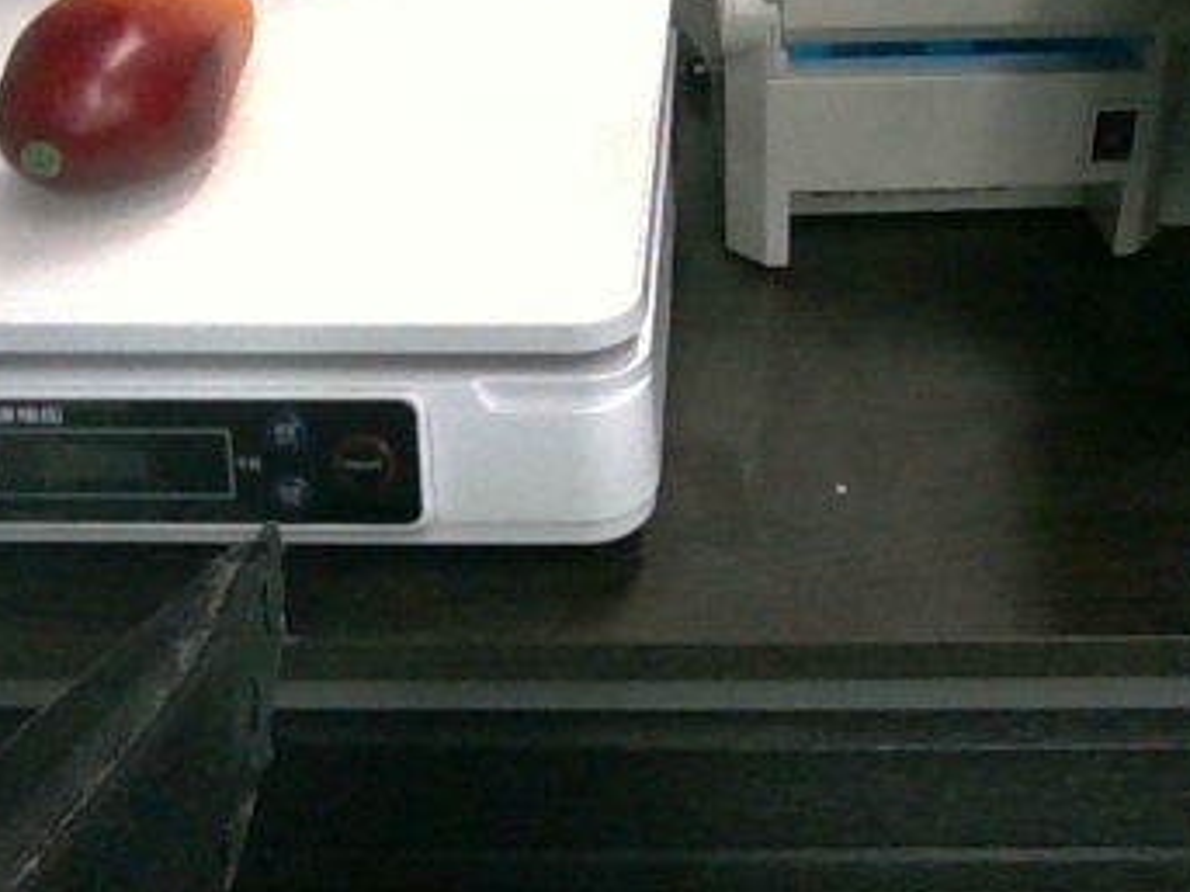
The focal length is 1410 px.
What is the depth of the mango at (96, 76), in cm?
39.5
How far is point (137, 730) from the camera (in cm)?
7.9
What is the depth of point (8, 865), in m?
0.070
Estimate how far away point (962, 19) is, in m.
0.506
